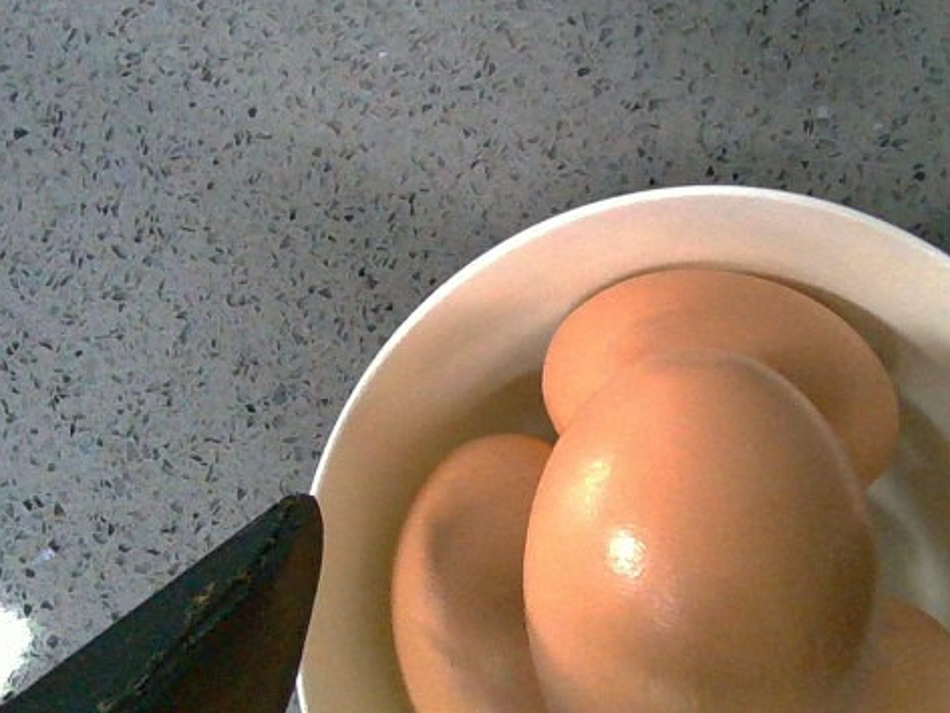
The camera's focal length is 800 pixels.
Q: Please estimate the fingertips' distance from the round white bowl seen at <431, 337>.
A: That's about 0.04m.
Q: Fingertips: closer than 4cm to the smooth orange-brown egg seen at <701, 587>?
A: yep
